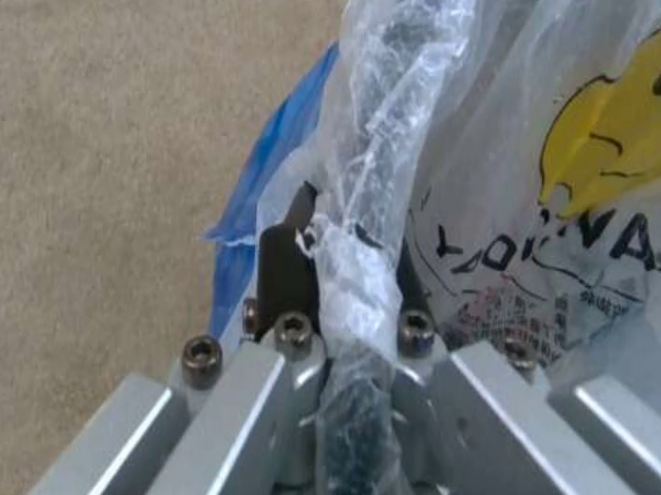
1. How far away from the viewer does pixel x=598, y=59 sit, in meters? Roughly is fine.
~0.18 meters
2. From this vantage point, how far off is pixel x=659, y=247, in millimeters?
~220 millimeters
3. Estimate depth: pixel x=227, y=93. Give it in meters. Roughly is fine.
~0.46 meters
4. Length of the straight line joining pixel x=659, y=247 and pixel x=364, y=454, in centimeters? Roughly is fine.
~19 centimeters
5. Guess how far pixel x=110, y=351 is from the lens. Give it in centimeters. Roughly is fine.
~36 centimeters
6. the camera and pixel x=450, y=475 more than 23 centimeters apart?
no
